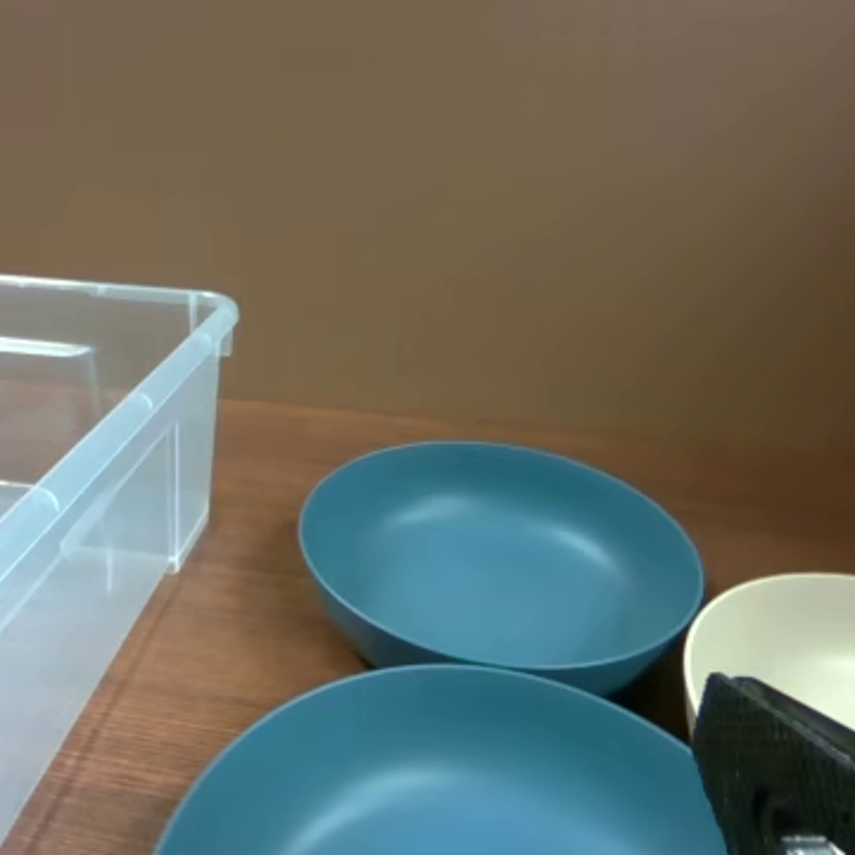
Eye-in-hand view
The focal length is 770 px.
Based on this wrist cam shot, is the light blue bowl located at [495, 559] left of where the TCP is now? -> No
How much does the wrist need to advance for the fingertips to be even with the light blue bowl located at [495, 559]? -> 30.2 cm
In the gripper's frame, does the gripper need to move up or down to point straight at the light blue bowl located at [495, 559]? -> Down
